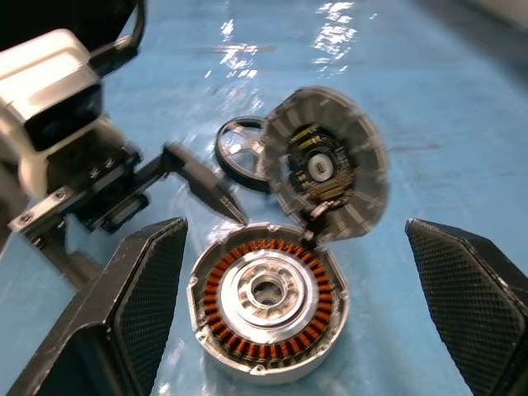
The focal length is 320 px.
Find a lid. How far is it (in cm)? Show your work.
Pixel: (325, 157)
Endpoints: (315, 87), (335, 239)
Size in the image = √((335 - 315)² + (239 - 87)²) = 153 px
Real size ≈ 8.9 cm
Depth = focal length × real size / size in the image = 320 × 8.9 / 153 = 18.6 cm
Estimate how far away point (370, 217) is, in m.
0.172
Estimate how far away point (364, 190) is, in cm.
17.0
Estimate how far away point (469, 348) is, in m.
0.073
